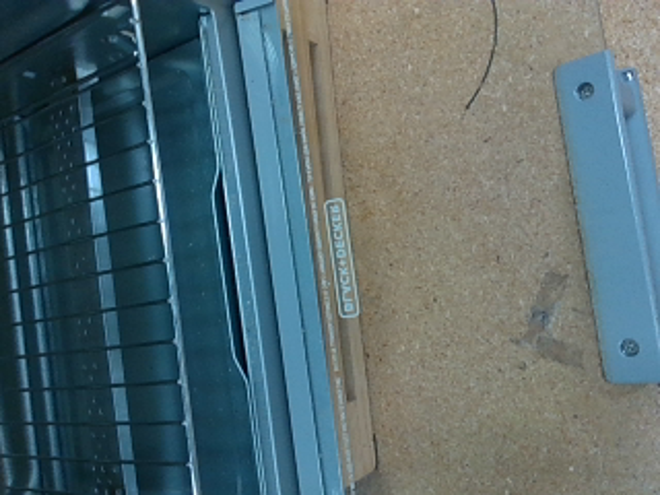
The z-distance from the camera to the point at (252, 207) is 325mm.
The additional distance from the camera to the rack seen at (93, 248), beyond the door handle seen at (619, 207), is 155mm.
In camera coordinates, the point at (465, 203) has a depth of 345mm.
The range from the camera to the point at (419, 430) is 364mm.
